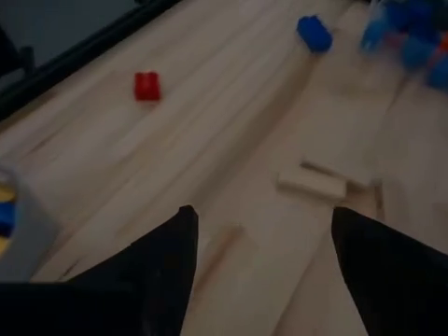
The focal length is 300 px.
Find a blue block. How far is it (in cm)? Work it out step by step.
Location: (316, 36)
Opposite edges: (304, 41), (324, 26)
Apparent span = √((324 - 304)² + (41 - 26)²) = 25 px
Real span ≈ 3.8 cm
Depth = focal length × real span / apparent span = 300 × 3.8 / 25 = 45.6 cm
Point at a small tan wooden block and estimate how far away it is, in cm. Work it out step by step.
Location: (300, 178)
Opposite edges: (280, 173), (345, 192)
Apparent span = √((345 - 280)² + (192 - 173)²) = 68 px
Real span ≈ 7.3 cm
Depth = focal length × real span / apparent span = 300 × 7.3 / 68 = 32.2 cm
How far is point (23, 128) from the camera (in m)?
0.36
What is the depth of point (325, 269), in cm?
29.3
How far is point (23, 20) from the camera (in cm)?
180.5
